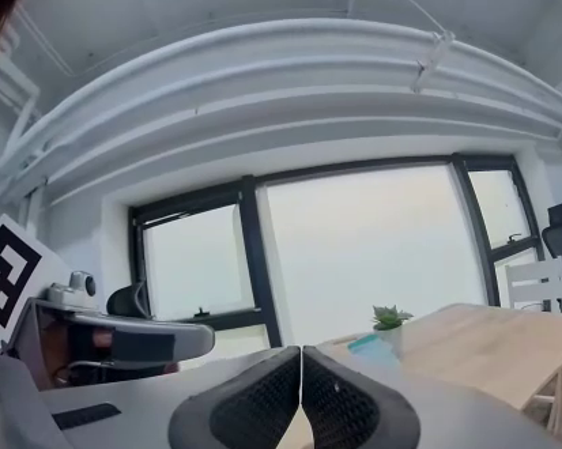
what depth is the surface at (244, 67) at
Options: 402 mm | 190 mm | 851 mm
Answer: 851 mm
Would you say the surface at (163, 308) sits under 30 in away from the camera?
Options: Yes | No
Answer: No
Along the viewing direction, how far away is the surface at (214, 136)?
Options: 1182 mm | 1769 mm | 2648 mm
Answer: 1182 mm
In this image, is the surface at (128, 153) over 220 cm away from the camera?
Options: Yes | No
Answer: No
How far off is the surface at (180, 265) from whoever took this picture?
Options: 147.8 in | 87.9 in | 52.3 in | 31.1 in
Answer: 52.3 in
